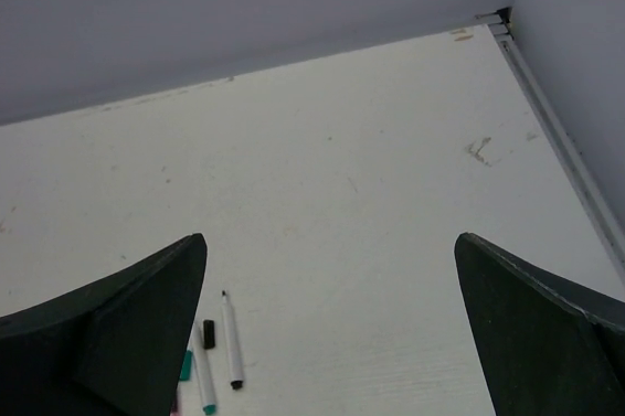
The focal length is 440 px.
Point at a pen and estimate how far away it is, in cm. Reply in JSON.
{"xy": [229, 318], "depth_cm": 49.9}
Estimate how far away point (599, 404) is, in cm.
6.9
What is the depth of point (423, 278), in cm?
48.7
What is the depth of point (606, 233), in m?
0.497
